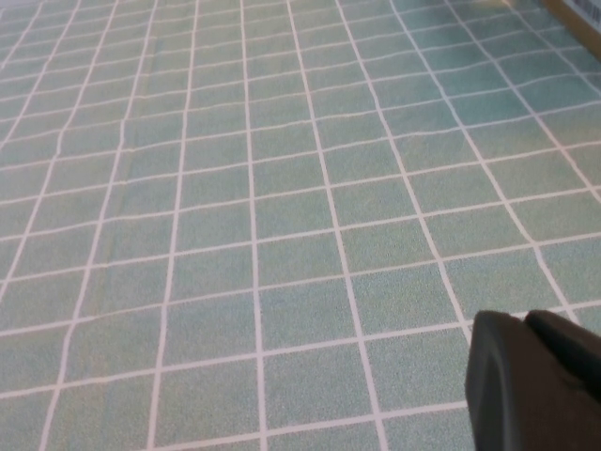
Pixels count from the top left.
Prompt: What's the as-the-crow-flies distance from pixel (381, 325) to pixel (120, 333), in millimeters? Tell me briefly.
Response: The segment joining pixel (381, 325) and pixel (120, 333) has a length of 130 millimeters.

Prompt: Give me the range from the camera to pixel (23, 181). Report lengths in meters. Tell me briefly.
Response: The range from the camera to pixel (23, 181) is 0.398 meters.

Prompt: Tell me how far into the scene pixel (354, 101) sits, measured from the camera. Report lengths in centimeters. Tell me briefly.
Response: Along the camera's viewing axis, pixel (354, 101) is 41.6 centimeters out.

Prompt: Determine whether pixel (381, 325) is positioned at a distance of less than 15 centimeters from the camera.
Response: No

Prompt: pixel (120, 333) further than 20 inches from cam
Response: No

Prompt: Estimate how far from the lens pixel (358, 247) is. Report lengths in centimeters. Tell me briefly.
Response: From where the picture was taken, pixel (358, 247) is about 30.6 centimeters away.

